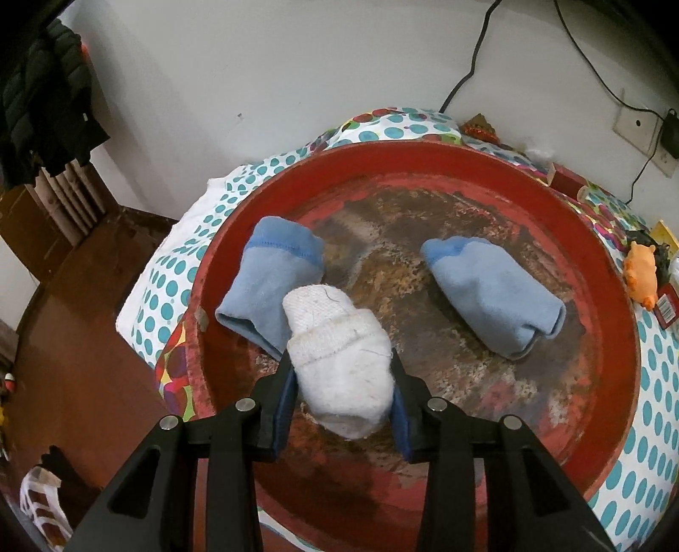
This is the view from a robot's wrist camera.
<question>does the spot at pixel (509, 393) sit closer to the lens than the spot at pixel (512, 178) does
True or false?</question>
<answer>True</answer>
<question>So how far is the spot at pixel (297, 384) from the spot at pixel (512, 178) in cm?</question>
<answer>Approximately 26.6 centimeters.</answer>
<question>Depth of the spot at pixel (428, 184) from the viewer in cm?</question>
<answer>The spot at pixel (428, 184) sits about 24.0 centimeters away.</answer>
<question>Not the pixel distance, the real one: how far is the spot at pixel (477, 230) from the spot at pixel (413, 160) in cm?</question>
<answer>Close to 10.0 centimeters.</answer>
